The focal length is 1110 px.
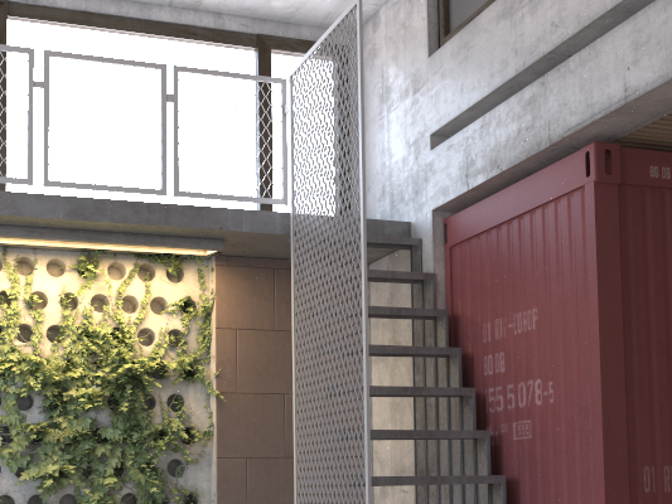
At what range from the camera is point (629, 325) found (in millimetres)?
6303

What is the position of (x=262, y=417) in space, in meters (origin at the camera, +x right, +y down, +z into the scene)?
(-0.57, 1.29, 8.56)

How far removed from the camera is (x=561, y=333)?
260 inches

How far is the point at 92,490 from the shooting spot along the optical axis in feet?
26.5

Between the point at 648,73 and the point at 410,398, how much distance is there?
10.9 ft

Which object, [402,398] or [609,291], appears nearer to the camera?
[609,291]

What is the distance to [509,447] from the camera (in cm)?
703

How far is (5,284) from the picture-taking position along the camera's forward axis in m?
8.26

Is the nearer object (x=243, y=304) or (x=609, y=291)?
(x=609, y=291)

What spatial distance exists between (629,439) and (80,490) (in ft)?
13.6

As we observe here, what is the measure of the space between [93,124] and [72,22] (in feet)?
2.65

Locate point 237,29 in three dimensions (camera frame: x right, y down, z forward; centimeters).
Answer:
(-80, -179, 935)

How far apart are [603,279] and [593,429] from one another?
0.85 metres

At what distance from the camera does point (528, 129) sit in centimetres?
690

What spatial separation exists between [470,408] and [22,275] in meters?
3.51

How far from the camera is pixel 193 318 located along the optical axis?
8.71 metres

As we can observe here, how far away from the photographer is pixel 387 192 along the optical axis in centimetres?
890

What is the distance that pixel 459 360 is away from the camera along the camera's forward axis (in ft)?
24.7

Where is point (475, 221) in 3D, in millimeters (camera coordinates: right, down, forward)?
(957, -202, 7665)

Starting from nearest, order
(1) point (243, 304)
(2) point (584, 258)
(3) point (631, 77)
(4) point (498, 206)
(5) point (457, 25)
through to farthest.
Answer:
(3) point (631, 77)
(2) point (584, 258)
(4) point (498, 206)
(5) point (457, 25)
(1) point (243, 304)

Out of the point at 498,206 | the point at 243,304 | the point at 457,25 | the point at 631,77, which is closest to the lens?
the point at 631,77

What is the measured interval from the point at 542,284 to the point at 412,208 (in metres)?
1.82

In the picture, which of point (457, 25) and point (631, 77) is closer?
point (631, 77)
